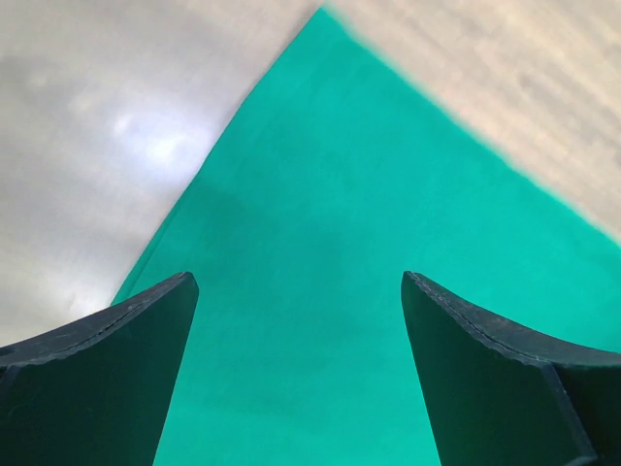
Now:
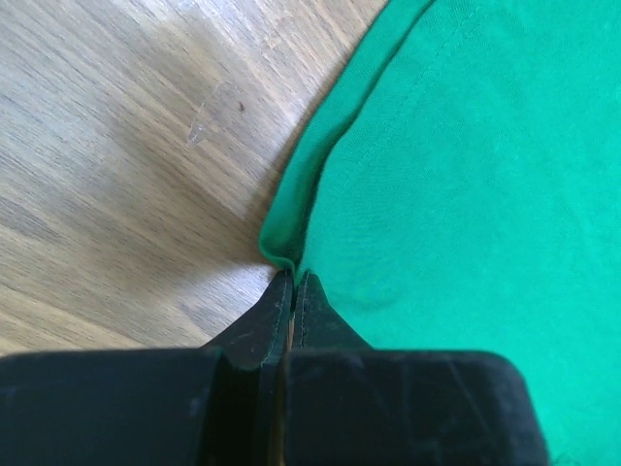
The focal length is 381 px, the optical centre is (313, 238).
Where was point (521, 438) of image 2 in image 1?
on the gripper
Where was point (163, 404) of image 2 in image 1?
on the gripper
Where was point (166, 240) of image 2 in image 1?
out of view
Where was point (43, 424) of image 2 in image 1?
on the gripper
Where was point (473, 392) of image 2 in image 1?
on the gripper
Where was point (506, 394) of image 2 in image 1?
on the gripper
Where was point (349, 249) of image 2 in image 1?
out of view
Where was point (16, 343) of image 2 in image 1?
out of view
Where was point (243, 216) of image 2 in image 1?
out of view
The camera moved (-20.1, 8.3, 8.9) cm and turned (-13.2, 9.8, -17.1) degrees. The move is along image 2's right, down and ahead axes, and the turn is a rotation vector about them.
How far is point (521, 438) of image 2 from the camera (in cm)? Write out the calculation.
Match in image 1: it moves with the camera, so can't triangulate
Estimated depth: about 3.0 cm
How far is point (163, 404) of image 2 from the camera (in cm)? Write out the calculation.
Match in image 1: it moves with the camera, so can't triangulate
Estimated depth: about 3.2 cm
